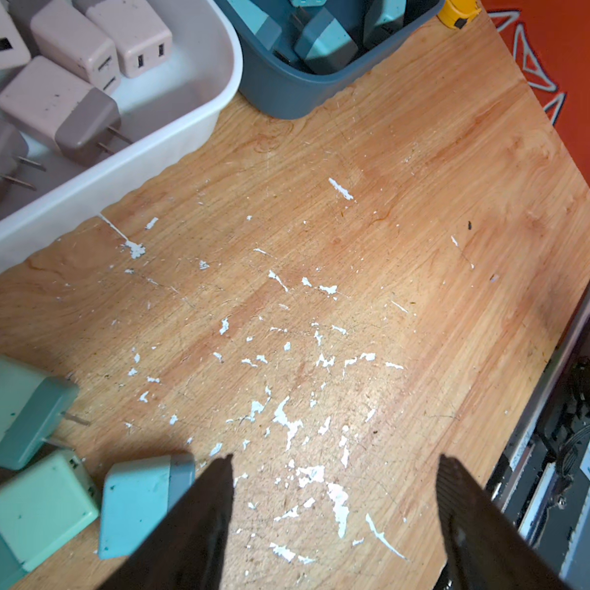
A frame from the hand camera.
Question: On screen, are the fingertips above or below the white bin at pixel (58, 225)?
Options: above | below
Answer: below

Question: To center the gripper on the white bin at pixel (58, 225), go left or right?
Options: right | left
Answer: left

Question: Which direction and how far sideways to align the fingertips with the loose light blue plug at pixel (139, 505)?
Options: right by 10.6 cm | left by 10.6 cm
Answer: left by 10.6 cm

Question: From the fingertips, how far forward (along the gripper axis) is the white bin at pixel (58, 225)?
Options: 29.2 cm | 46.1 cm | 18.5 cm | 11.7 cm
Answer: 11.7 cm

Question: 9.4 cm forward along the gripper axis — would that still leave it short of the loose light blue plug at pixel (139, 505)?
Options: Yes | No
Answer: No

